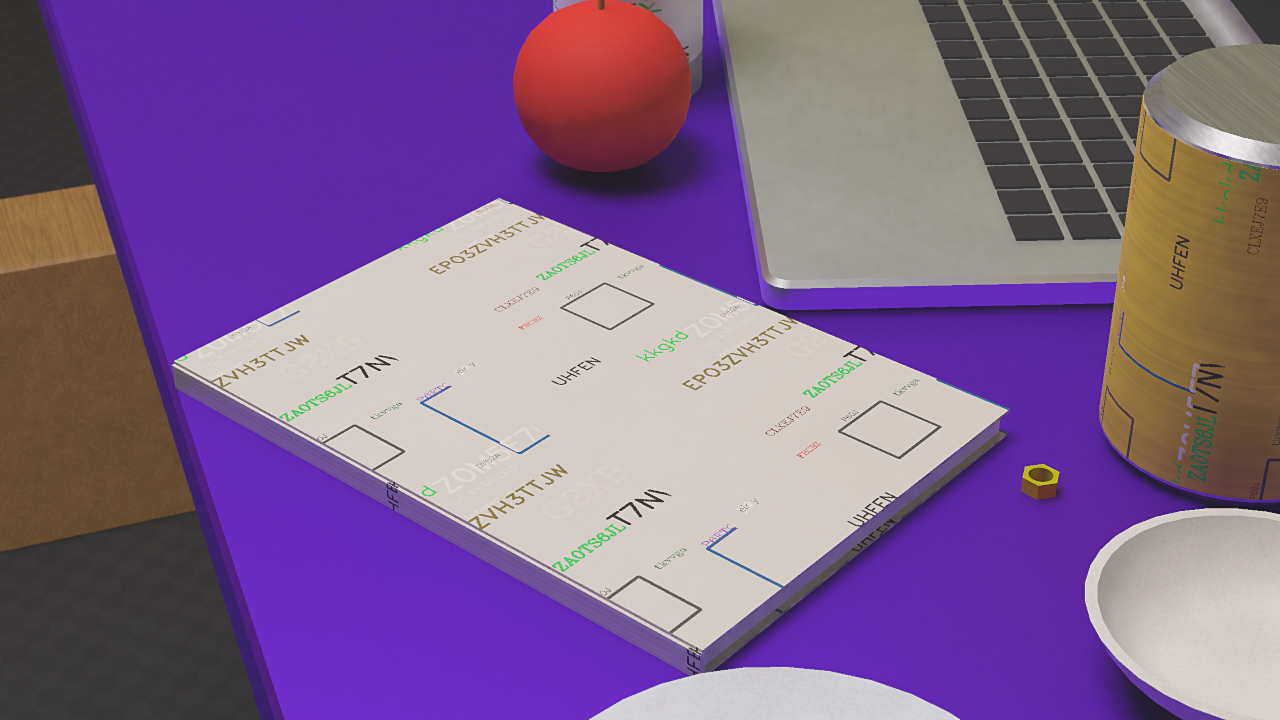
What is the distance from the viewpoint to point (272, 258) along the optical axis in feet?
2.206

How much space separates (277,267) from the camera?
66.7cm

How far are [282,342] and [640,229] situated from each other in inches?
5.63

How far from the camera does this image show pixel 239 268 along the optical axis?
0.667 meters

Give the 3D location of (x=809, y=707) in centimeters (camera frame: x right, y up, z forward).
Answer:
(3.8, -7.8, 44.3)

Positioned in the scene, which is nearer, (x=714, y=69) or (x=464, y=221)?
(x=464, y=221)

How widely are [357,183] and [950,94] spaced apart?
0.228m

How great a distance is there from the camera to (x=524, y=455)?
555 mm

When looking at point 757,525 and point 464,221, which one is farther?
point 464,221

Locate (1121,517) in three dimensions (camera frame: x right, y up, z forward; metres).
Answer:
(0.133, -0.044, 0.543)

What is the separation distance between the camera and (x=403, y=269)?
64.6 cm

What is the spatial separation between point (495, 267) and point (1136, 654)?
257mm

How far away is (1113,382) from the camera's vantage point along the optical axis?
22.04 inches

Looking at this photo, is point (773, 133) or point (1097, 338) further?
point (773, 133)

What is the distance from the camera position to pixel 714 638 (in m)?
0.487

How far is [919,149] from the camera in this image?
71.4 cm

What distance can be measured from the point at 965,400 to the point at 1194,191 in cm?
10.2
